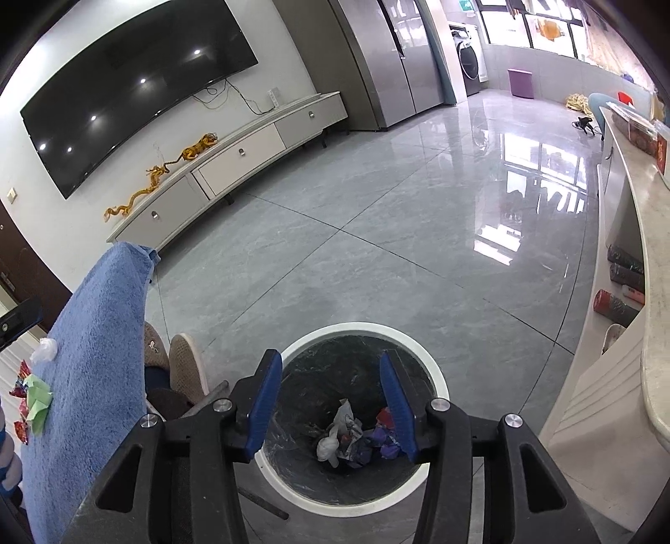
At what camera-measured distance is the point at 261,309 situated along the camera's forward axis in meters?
0.815

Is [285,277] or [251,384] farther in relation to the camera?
[285,277]

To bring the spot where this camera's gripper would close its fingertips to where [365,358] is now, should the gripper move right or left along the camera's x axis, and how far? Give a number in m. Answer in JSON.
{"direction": "right", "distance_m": 0.050}

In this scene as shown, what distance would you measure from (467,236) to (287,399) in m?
0.702

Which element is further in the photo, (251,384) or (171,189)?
(171,189)

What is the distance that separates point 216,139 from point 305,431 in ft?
5.472

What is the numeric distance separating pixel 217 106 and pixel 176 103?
0.990 feet

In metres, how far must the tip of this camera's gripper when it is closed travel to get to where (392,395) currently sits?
0.043

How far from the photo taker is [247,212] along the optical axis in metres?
1.350

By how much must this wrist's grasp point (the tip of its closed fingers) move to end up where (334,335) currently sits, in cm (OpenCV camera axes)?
(0.4, 2.3, 21.8)

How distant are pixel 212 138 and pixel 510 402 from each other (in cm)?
185.9

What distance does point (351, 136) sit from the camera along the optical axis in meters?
1.677

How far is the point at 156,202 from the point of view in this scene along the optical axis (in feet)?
3.767

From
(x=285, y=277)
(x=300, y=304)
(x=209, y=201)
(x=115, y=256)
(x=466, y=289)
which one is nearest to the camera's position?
(x=115, y=256)

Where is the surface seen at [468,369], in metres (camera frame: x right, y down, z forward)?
(0.299, 0.168, 0.485)

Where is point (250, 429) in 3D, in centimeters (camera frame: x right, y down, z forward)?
(-2.5, 4.3, 6.9)

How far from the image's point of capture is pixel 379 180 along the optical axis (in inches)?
43.47

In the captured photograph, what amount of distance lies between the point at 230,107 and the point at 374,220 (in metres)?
1.394

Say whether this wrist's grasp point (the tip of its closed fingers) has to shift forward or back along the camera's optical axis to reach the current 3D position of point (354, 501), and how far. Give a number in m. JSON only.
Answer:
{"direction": "forward", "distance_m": 0.080}

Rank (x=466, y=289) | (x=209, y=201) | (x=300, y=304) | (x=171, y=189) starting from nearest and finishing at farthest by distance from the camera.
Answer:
1. (x=466, y=289)
2. (x=300, y=304)
3. (x=171, y=189)
4. (x=209, y=201)

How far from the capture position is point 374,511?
0.601 feet

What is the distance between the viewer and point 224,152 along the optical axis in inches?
49.88

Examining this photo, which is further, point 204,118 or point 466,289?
point 204,118

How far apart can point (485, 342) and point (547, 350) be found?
0.549 feet

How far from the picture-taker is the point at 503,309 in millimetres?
535

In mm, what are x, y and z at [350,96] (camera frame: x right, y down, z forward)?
(139, -1404, 1462)

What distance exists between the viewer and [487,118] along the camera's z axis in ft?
4.420
